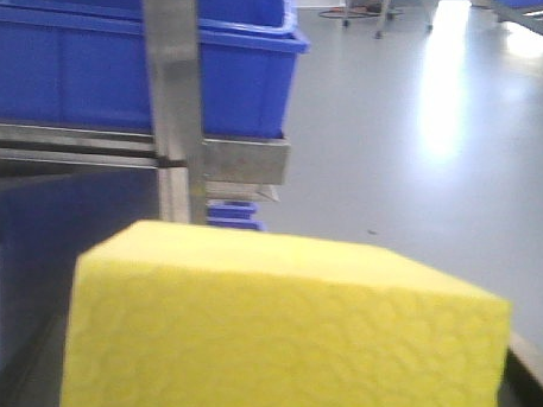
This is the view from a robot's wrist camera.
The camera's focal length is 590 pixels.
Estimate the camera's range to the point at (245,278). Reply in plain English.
Approximately 77 mm.

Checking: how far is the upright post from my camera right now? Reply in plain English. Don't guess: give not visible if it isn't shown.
The camera is 703 mm from the upright post.

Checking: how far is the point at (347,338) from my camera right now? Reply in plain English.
Maybe 80 mm.

